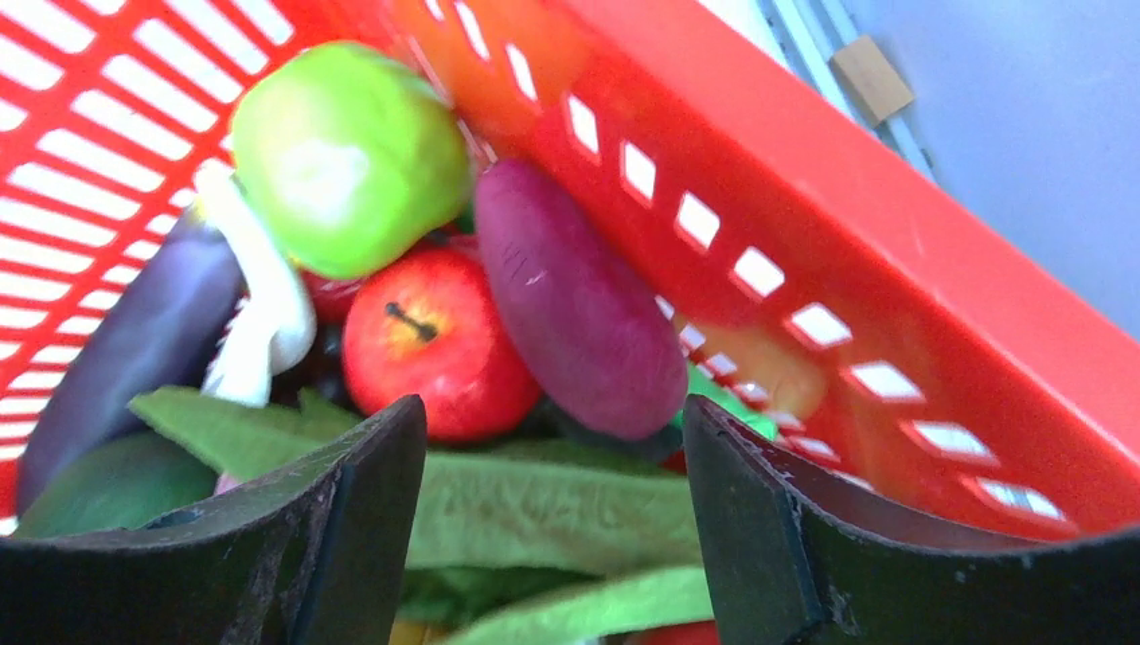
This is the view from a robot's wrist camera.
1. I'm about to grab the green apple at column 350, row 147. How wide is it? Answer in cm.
About 6.9 cm, judging by the image.
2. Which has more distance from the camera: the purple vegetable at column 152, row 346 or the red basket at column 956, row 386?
The purple vegetable is the farther one.
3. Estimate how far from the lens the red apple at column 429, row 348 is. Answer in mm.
200 mm from the camera.
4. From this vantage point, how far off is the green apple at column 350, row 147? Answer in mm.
Maybe 176 mm.
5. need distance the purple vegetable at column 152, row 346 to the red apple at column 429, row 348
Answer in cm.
Somewhere around 12.2 cm.
